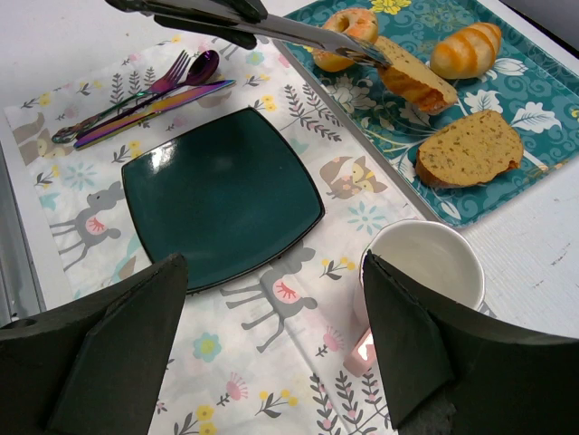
how long is the bread at pixel (477,147) actually, not in the image
Reply in plain English.
Answer:
It's 4.6 inches long.
What is the distance between the camera and the glazed donut? Reply in plain English.
Answer:
Close to 16.7 inches.
